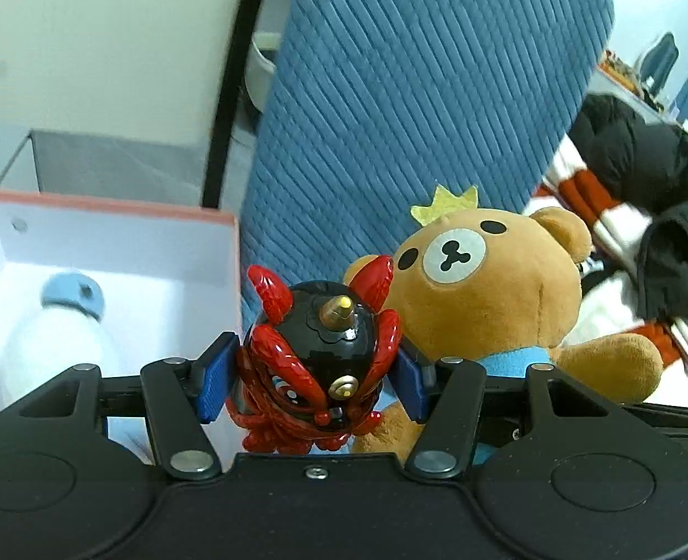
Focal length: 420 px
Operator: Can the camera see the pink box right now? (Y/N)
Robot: Y.
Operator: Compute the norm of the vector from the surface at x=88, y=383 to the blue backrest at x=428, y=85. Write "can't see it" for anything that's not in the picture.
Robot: 0.400 metres.
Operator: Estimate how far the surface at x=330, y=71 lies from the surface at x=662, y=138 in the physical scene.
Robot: 0.665 metres.
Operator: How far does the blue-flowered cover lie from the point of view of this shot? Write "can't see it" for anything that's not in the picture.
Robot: can't see it
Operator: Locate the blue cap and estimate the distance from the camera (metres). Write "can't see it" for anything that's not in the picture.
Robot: x=70, y=291, 0.321 metres
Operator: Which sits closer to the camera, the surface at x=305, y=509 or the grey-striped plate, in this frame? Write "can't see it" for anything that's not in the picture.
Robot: can't see it
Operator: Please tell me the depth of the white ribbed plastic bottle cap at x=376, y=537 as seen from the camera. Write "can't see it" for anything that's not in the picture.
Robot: can't see it
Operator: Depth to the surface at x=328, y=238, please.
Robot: 0.491 metres.
